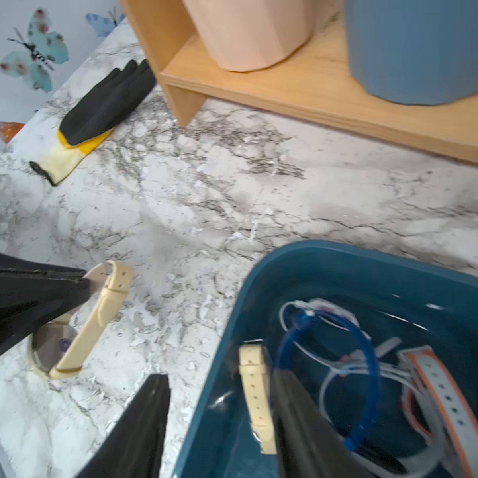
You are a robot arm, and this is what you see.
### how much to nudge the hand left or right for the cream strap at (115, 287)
Left: 52 millimeters

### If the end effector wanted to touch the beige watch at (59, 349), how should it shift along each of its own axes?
Left: 93 millimeters, down: 42 millimeters and forward: 54 millimeters

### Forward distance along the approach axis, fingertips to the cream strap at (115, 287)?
53 millimeters

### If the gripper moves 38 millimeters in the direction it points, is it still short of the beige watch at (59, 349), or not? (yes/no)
Yes

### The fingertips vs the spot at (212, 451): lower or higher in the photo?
Higher

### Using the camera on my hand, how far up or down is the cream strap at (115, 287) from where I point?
Up: 2 millimeters

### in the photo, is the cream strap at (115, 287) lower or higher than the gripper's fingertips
Higher

